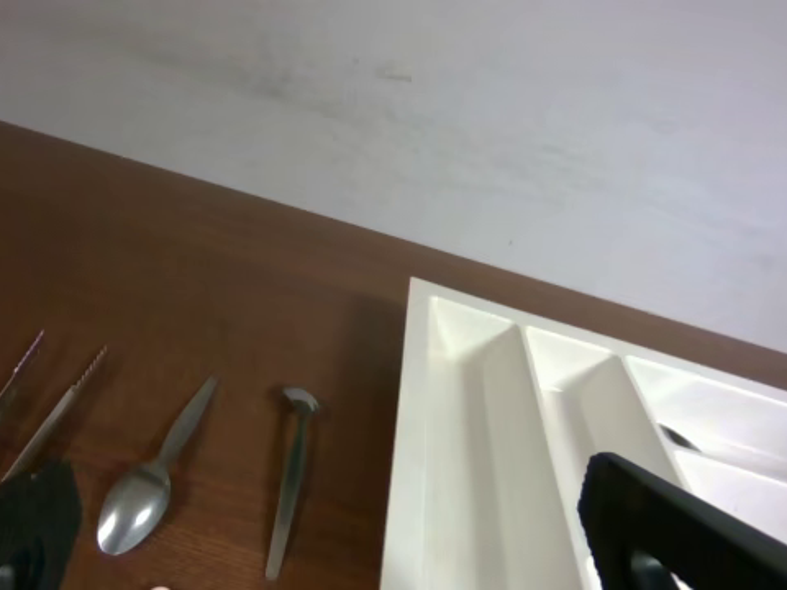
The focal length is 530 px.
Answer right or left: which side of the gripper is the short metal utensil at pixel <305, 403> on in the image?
Left
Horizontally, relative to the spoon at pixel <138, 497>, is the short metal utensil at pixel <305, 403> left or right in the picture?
Right
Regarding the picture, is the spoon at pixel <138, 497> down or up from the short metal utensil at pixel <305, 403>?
Down
